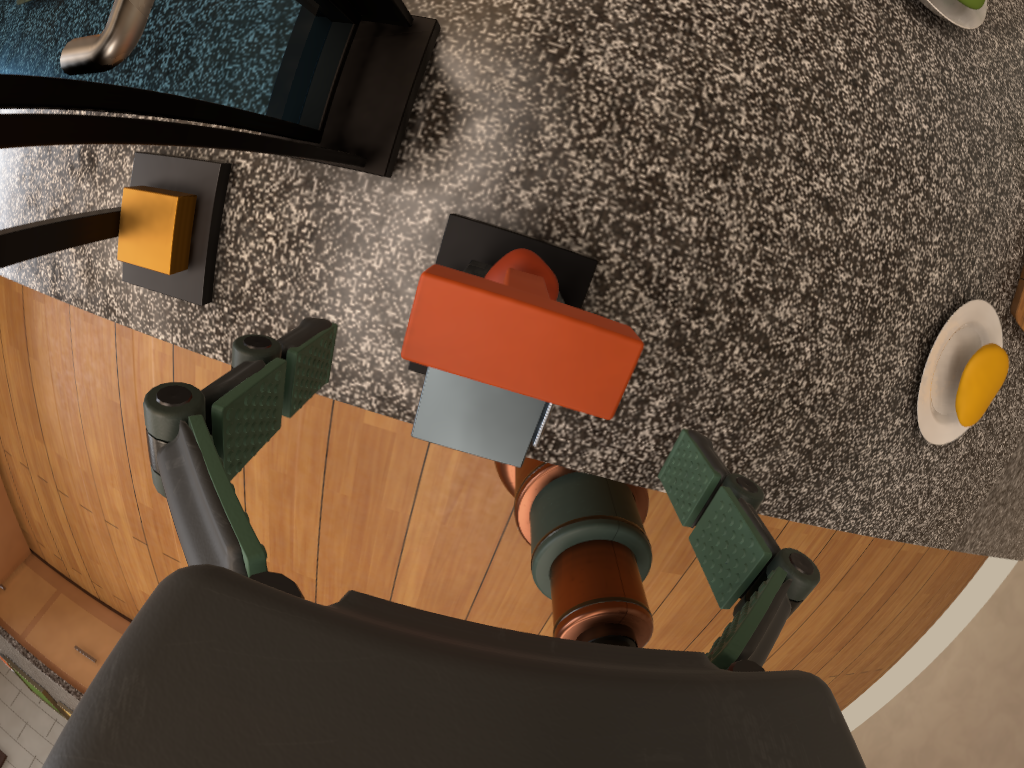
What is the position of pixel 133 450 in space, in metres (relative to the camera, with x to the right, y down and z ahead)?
(-1.928, 0.339, 1.733)

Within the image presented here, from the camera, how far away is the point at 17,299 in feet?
4.601

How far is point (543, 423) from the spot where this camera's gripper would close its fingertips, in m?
0.160

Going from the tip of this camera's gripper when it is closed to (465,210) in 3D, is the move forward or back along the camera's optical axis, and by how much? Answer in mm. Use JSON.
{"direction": "forward", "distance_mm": 311}

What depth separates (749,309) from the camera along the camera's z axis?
0.519 m

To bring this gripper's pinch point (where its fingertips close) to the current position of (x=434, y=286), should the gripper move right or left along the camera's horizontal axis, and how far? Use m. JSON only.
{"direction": "left", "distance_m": 0.027}

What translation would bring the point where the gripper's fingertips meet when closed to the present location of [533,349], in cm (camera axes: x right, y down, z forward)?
(1.0, -2.1, 0.2)

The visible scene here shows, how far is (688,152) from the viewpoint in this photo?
44.8cm

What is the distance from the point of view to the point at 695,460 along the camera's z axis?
15.7 centimetres

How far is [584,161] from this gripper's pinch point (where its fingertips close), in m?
0.393

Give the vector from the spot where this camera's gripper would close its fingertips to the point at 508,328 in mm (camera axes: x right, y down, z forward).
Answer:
(0, -29, -1)

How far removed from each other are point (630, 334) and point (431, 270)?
8.2 centimetres

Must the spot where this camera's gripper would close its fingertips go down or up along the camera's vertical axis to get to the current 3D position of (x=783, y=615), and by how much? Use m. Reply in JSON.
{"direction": "down", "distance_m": 0.052}

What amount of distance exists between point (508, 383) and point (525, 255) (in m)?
0.129

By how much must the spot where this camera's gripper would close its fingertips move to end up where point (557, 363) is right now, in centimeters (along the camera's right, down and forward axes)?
(1.9, -1.6, 0.4)

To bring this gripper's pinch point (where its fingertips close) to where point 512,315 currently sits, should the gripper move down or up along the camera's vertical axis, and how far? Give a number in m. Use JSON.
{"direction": "up", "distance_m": 0.033}

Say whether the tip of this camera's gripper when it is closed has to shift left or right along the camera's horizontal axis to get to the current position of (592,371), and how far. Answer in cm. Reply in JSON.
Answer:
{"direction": "right", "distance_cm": 3.3}

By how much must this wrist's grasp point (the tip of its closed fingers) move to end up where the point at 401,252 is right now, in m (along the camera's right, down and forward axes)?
(-0.127, -0.160, 0.330)

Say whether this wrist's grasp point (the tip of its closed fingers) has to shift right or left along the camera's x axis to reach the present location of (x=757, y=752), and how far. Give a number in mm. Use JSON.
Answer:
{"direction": "right", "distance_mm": 29}

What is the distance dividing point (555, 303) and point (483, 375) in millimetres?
42
